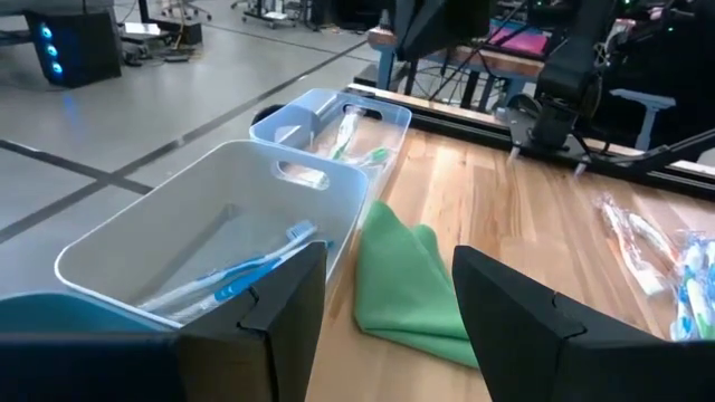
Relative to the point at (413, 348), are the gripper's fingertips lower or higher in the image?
higher
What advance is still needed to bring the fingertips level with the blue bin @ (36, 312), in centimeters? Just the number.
4.8
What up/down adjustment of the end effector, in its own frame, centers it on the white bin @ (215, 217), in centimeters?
down 7.1
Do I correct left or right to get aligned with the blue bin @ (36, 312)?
left
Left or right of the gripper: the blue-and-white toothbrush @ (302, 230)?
left
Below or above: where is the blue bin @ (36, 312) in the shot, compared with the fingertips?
below
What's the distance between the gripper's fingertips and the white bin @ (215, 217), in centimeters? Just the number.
27.0
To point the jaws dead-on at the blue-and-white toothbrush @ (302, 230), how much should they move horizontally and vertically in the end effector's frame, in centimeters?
left 6.6, then down 8.6
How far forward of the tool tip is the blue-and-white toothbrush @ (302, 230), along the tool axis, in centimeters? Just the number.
21.8
